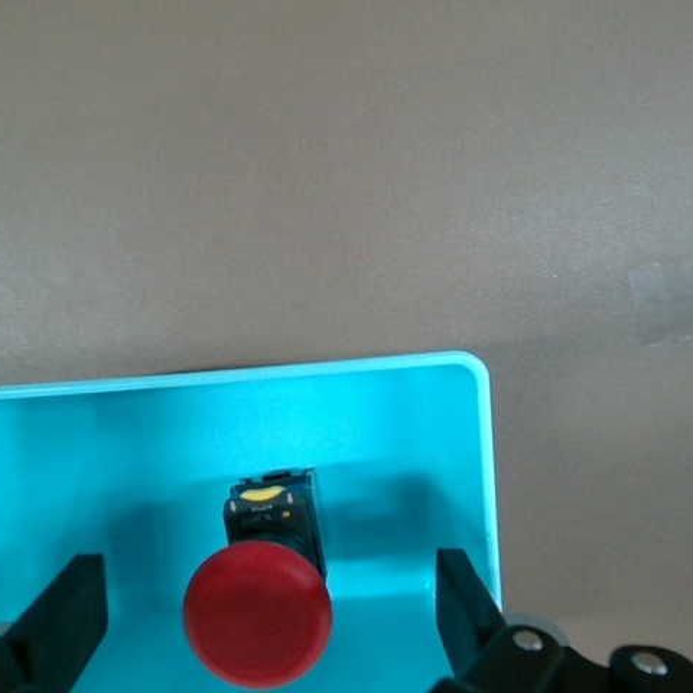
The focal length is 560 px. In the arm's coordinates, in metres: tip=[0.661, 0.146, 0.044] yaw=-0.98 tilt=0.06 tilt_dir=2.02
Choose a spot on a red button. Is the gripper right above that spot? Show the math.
Red button: at (257, 617)
Going straight down, the gripper lands at: (274, 564)
Error right in the picture ~ -0.001 m
Error up in the picture ~ -0.002 m
Picture right, in the arm's axes = (cos(yaw), sin(yaw)) = (cos(-0.98), sin(-0.98)) = (0.557, -0.830)
Picture up, in the arm's axes = (-sin(yaw), cos(yaw)) = (0.830, 0.557)
Move = error right * picture right + error up * picture up = -0.001 * (0.557, -0.830) + (-0.002) * (0.830, 0.557) = (-0.002, 0.000) m
New position = tip + move = (0.661, 0.146) + (-0.002, 0.000) = (0.659, 0.146) m
Distance to move = sqrt((-0.002)**2 + 0.000**2) = 0.002 m
Lined up (within 0.02 m)? 0.002 < 0.02, so yes
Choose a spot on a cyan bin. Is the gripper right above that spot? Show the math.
Cyan bin: at (204, 420)
Going straight down, the gripper lands at: (274, 564)
Error right in the picture ~ -0.033 m
Error up in the picture ~ 0.032 m
Picture right, in the arm's axes = (cos(yaw), sin(yaw)) = (cos(-0.98), sin(-0.98)) = (0.557, -0.830)
Picture up, in the arm's axes = (-sin(yaw), cos(yaw)) = (0.830, 0.557)
Move = error right * picture right + error up * picture up = -0.033 * (0.557, -0.830) + 0.032 * (0.830, 0.557) = (0.008, 0.045) m
New position = tip + move = (0.661, 0.146) + (0.008, 0.045) = (0.669, 0.191) m
Distance to move = sqrt(0.008**2 + 0.045**2) = 0.046 m
Lined up (within 0.02 m)? 0.046 >= 0.02, so no
